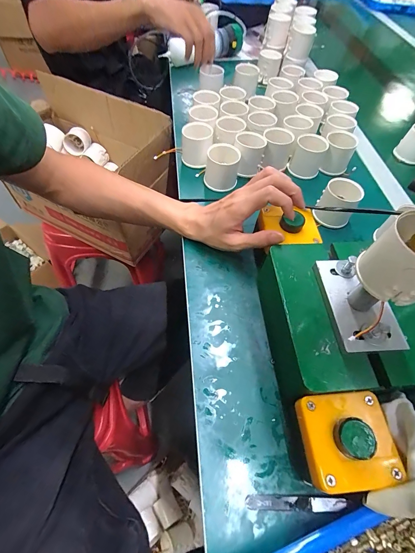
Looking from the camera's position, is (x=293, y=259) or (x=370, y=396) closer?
(x=370, y=396)

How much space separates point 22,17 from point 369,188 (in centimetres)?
231.7

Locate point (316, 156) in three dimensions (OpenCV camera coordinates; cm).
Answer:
(18.8, -20.7, 46.3)

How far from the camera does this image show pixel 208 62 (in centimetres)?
56.3

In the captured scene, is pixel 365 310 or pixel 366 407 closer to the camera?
pixel 366 407

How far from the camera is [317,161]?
0.47 meters

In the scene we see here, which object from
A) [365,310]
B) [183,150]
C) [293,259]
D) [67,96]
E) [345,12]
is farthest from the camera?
[345,12]

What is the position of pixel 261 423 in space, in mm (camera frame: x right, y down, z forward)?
(53, 146, 268)

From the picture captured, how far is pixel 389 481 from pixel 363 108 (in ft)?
3.42

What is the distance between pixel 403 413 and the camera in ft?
0.73

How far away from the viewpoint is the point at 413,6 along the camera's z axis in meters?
0.92

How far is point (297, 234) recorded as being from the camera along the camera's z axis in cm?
33.6

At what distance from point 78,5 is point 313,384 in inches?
31.51

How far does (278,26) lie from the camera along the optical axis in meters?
0.60

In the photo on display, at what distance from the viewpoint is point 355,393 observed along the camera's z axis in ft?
0.78

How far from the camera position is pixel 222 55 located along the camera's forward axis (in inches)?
29.20

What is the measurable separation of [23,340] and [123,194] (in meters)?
0.24

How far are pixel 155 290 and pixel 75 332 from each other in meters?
0.18

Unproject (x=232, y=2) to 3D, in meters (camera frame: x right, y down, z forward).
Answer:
(0.075, -0.834, 0.819)

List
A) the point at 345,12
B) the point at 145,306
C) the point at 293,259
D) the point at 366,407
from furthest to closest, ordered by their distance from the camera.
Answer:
the point at 345,12, the point at 145,306, the point at 293,259, the point at 366,407

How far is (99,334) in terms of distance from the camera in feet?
1.54

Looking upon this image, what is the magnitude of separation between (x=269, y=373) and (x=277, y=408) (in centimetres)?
3.5
